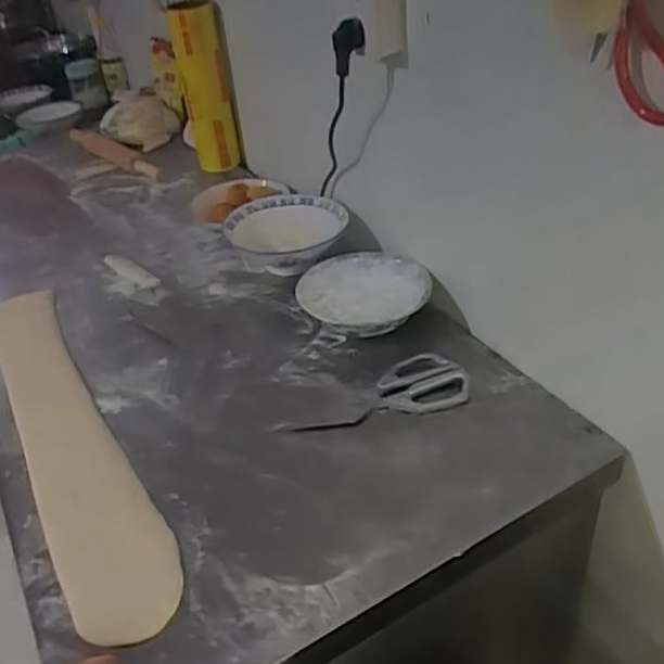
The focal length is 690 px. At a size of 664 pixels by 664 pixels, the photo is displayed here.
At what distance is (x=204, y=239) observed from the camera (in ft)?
3.671

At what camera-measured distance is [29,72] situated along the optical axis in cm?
188.8

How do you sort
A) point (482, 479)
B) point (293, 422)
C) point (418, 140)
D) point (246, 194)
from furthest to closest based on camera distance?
point (246, 194) → point (418, 140) → point (293, 422) → point (482, 479)

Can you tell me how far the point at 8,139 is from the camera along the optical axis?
1.617 metres

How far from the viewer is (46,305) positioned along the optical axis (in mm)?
1024

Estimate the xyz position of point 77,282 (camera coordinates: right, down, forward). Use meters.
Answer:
(-0.402, -0.078, 1.097)

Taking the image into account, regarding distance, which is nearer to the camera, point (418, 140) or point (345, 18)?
point (345, 18)

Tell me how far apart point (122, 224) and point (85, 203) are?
115 millimetres

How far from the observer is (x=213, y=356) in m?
0.909

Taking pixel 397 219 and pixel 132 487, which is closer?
pixel 132 487

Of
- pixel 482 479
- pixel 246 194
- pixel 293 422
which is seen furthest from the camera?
pixel 246 194

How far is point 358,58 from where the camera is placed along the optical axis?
860 millimetres

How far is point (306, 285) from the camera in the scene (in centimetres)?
96.1

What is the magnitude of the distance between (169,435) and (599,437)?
0.483m

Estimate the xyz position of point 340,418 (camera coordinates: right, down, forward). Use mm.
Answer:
(9, 100, 803)

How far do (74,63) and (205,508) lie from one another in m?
1.684

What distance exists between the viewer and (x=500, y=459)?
743 mm

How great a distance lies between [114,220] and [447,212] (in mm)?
581

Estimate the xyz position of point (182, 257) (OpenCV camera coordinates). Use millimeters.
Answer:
(-237, -118, 1103)

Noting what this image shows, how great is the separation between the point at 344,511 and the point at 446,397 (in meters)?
0.198

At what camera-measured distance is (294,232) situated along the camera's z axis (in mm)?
1075

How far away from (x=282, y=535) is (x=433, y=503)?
6.12 inches

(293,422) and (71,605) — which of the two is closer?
(71,605)
